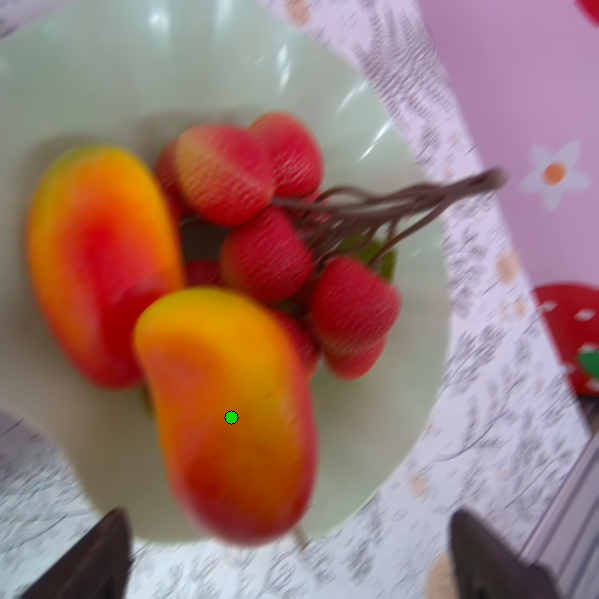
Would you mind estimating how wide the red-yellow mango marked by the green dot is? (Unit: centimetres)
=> 4.6
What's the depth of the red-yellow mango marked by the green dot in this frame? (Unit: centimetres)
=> 10.3
